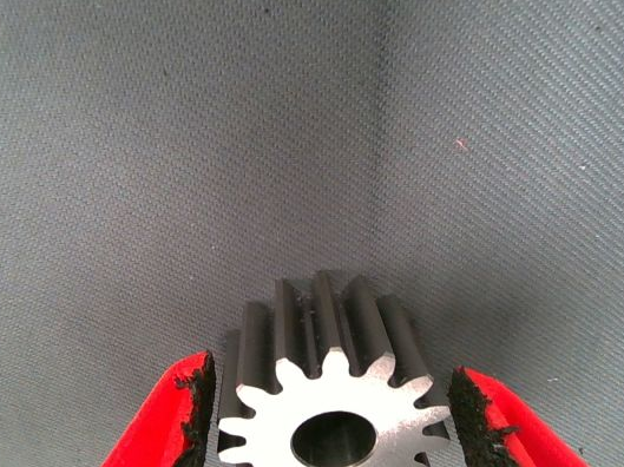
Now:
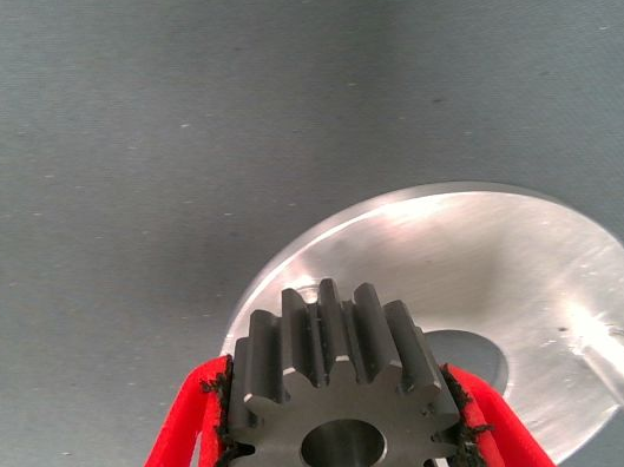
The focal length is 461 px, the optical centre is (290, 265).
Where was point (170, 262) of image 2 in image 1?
out of view
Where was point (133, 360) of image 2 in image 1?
out of view
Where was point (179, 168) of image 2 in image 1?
out of view
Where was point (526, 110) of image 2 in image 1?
out of view
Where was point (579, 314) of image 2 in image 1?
out of view
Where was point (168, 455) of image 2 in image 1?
on the gripper
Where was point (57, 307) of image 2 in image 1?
out of view
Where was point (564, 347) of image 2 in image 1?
out of view
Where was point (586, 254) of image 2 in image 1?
out of view
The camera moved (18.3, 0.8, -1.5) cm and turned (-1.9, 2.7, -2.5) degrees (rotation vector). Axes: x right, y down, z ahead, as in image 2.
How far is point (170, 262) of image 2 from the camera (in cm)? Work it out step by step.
In image 1: out of view, so can't triangulate
Depth by eye: about 12.6 cm
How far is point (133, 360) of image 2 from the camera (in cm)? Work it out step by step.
In image 1: out of view, so can't triangulate
Depth by eye: about 14.2 cm
